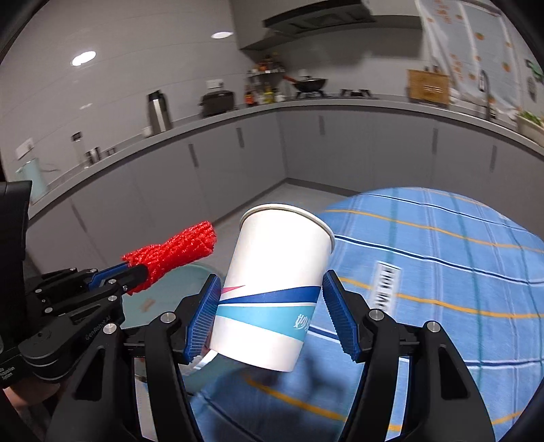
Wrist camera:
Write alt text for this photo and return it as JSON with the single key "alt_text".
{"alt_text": "Black robot grippers in a grey kitchen, one at a white cup-shaped container and another at a crinkled red item, beside a blue plaid cloth"}
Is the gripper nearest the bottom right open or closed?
It is partly open, with its two black fingers apart on either side of an object.
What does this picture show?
It shows a kitchen with grey cabinets and a blue plaid cloth, where black robot grippers are at a white cup-shaped container and a crinkled red item.
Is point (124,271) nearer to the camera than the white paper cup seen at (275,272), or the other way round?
The white paper cup seen at (275,272)
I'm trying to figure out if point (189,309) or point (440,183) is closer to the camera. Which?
Point (189,309)
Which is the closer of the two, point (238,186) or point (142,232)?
Point (142,232)
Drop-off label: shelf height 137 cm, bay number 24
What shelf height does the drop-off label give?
The label gives a shelf height of 137 cm.
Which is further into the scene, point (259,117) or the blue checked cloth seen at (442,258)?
Point (259,117)
